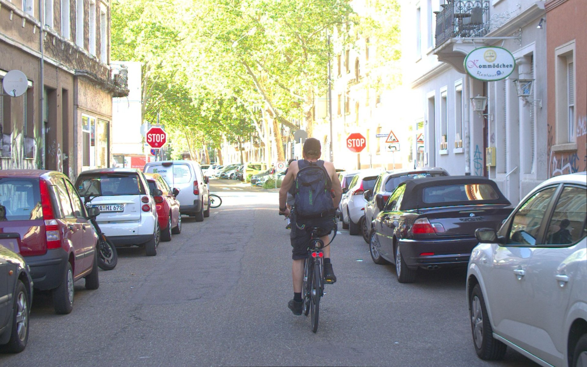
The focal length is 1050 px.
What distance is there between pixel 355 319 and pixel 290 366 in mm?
2579

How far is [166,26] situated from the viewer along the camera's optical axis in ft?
230

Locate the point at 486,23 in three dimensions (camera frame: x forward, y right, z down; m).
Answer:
(26.65, 4.95, -3.95)

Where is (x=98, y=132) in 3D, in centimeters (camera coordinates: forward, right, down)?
(3615, -667, -162)

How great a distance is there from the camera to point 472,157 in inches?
1185

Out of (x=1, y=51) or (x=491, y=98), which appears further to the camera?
(x=491, y=98)

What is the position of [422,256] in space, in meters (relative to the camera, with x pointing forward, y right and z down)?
(13.05, 1.62, 0.95)

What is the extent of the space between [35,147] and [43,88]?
1.59m

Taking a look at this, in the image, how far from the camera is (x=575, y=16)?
19.4 m

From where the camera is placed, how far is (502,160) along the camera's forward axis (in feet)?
84.2

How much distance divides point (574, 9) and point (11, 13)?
13146mm

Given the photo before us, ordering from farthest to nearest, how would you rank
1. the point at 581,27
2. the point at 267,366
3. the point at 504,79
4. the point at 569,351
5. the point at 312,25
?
the point at 312,25 → the point at 504,79 → the point at 581,27 → the point at 267,366 → the point at 569,351

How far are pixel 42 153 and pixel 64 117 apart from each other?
3.29 m

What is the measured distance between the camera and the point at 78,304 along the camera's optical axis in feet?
36.2

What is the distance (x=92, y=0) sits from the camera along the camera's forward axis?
35.7 m

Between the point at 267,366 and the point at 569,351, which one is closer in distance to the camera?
the point at 569,351

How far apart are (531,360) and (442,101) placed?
3001cm

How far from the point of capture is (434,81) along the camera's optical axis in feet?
122

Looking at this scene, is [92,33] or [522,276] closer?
[522,276]

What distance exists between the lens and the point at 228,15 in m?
66.6

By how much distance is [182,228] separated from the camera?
24633mm

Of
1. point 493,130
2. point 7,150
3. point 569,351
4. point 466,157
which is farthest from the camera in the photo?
point 466,157

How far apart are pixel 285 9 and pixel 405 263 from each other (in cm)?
4963
